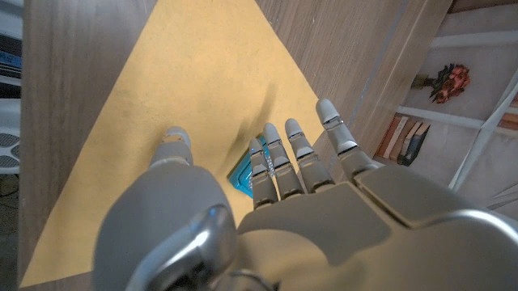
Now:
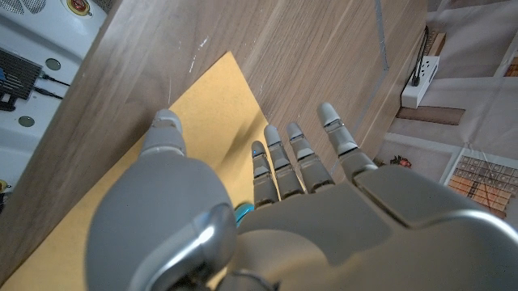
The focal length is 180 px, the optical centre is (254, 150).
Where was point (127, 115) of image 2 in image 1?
[102, 31]
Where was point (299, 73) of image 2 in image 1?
out of view
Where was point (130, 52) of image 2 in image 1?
out of view
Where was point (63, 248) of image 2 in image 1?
[89, 183]
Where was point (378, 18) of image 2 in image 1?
out of view
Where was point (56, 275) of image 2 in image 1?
[93, 207]
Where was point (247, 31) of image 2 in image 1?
out of view
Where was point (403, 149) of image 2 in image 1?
[458, 53]
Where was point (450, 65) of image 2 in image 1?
out of view
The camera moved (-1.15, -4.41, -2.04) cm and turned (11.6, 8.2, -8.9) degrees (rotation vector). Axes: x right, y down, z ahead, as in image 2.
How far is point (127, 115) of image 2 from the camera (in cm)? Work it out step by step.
In image 1: (102, 31)
Lens distortion: small, but non-square pixels can throw off triangulation
Estimated depth ≈ 15.0 cm
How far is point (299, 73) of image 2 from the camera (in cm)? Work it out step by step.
In image 1: out of view, so can't triangulate
Estimated depth ≈ 26.4 cm
